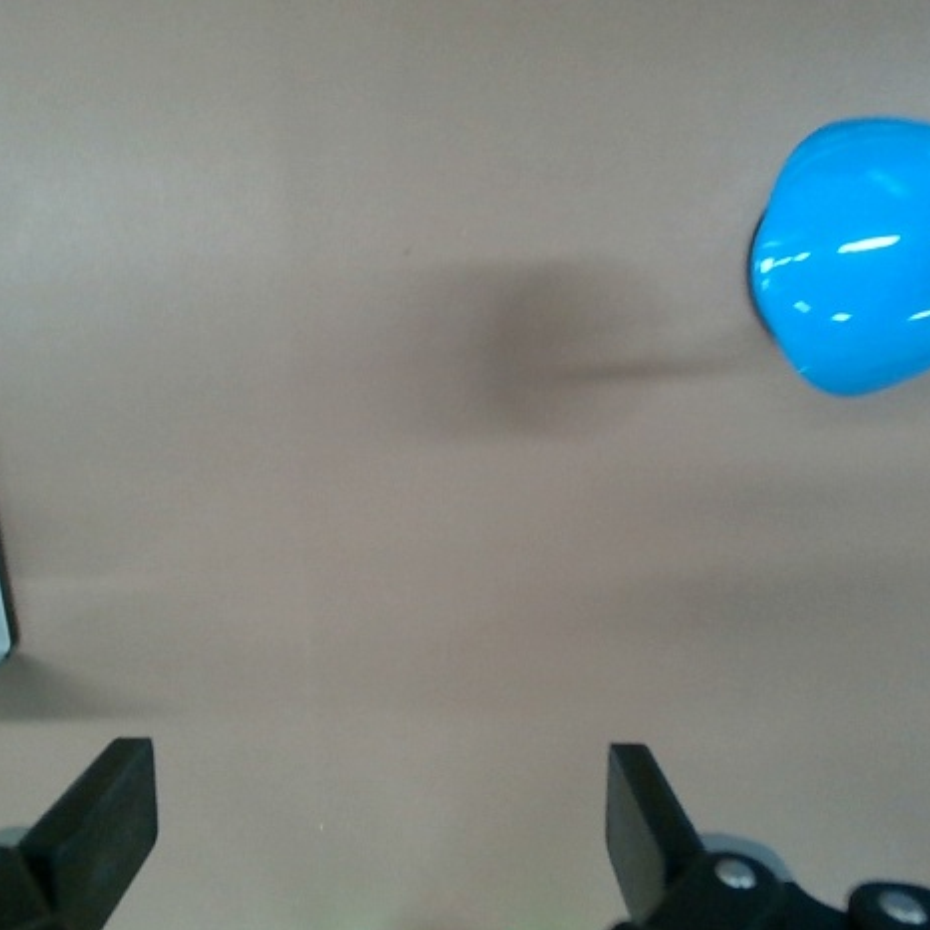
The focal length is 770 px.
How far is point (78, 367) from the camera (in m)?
0.561
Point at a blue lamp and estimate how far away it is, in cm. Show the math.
Location: (901, 235)
Endpoints: (910, 122), (910, 377)
Apparent size = 377 - 122 = 255 px
Physical size ≈ 10.0 cm
Depth = focal length * physical size / apparent size = 770 * 10.0 / 255 = 30.2 cm
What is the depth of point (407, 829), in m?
0.641
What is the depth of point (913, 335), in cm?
30.5
